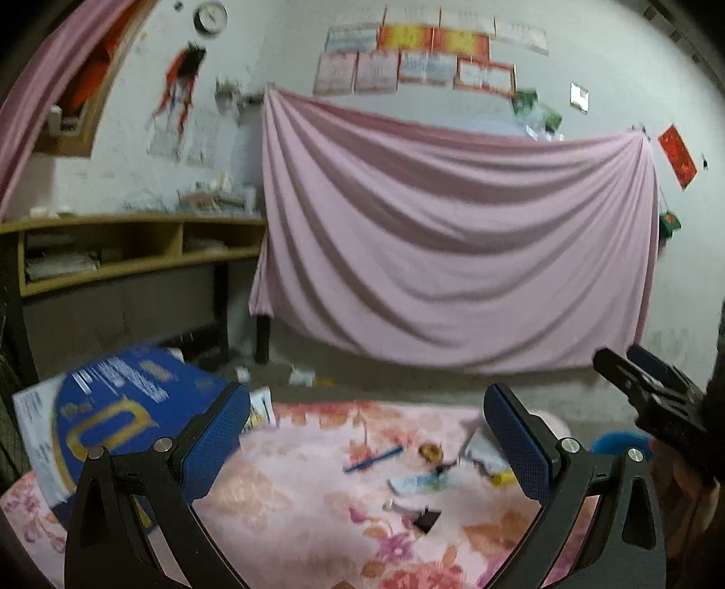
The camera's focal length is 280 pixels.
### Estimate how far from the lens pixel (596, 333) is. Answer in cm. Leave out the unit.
86.9

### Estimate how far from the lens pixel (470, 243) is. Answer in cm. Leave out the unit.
97.2

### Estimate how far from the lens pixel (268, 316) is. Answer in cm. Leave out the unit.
128.1

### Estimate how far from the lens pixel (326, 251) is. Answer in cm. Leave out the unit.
105.9

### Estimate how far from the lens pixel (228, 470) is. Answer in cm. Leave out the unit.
18.8

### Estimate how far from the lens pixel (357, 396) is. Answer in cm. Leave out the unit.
118.7

